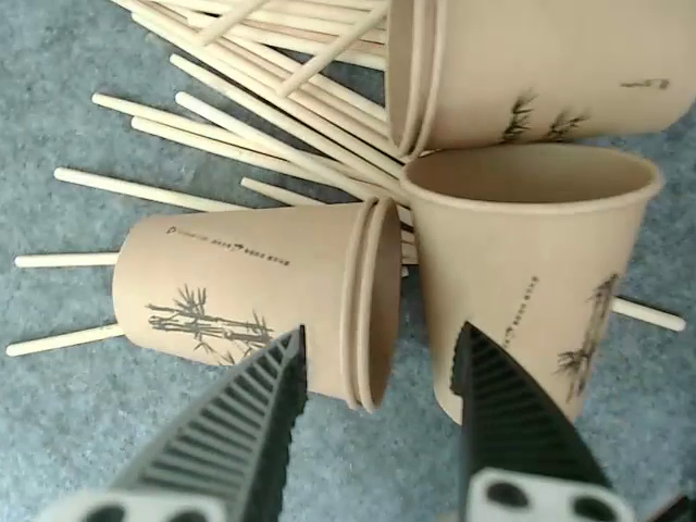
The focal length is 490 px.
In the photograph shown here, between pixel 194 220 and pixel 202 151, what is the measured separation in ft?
0.195

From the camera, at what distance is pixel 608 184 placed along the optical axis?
0.158 m

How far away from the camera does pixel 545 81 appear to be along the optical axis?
143 millimetres

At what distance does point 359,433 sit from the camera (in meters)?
0.221

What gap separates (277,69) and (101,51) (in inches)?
3.42

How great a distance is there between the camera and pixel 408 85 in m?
0.202

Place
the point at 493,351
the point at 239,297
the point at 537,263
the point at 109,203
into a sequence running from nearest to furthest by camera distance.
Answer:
the point at 493,351, the point at 537,263, the point at 239,297, the point at 109,203

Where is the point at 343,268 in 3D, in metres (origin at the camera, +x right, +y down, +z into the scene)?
(-0.001, 0.002, 0.145)

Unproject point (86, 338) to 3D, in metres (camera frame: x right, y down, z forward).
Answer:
(-0.121, 0.036, 0.231)

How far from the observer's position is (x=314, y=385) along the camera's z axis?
0.161 meters

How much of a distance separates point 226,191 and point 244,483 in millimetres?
163

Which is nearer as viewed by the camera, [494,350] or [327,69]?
[494,350]

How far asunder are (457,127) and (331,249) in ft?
0.179

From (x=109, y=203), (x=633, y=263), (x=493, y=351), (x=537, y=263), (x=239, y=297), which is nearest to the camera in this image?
(x=493, y=351)

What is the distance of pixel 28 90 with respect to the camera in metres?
0.235

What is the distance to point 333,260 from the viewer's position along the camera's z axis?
147 millimetres

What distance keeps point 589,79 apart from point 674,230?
0.095 meters

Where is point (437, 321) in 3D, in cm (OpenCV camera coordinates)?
(3.1, 2.0, 16.6)

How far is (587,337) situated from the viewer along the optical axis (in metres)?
0.148

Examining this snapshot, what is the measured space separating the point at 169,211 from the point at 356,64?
107mm

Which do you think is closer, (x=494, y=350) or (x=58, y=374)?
(x=494, y=350)

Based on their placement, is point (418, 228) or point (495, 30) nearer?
point (495, 30)

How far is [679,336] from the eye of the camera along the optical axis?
8.01 inches
